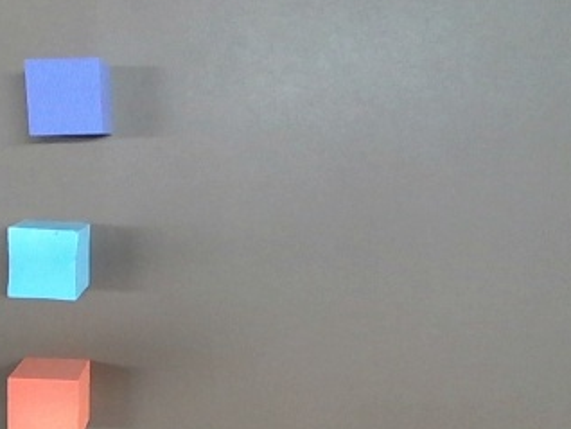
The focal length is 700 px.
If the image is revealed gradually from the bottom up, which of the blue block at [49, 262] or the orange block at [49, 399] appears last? the blue block
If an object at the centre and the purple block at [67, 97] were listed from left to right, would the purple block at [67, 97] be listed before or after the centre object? before
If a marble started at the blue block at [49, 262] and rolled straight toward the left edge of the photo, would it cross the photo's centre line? no
